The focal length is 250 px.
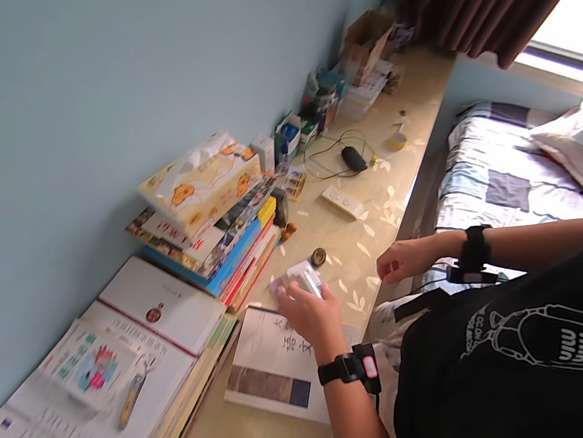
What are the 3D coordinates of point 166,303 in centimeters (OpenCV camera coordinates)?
(-19.1, 12.9, 38.2)

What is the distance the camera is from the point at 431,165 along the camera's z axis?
1.412 m

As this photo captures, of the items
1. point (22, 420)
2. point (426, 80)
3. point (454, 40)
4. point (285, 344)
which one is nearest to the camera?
point (22, 420)

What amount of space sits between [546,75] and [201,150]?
1779mm

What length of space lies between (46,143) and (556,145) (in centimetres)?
225.9

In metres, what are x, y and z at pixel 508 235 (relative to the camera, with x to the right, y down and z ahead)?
(0.337, 0.026, 0.389)

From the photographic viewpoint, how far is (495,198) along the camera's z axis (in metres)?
1.095

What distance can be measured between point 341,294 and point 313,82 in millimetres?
657

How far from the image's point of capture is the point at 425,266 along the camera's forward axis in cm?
45.0

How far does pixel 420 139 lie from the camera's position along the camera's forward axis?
929mm

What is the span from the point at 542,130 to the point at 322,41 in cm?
117.0

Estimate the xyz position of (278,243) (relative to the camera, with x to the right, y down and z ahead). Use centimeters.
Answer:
(-3.4, 6.6, 66.4)

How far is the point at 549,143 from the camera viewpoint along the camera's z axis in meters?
1.188

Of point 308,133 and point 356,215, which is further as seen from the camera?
point 308,133

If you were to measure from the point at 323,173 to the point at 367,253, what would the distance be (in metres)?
0.291

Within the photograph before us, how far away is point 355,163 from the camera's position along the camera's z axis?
2.859 feet

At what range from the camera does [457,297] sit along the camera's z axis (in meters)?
0.444

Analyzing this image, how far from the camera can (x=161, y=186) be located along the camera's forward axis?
328 millimetres

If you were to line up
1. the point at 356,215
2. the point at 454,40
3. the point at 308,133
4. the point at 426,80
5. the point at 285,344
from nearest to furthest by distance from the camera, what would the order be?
the point at 285,344 < the point at 356,215 < the point at 308,133 < the point at 426,80 < the point at 454,40

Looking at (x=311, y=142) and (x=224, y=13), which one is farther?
(x=224, y=13)

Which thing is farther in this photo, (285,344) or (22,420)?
(285,344)

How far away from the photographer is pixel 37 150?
39.40 inches

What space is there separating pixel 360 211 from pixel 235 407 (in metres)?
0.561
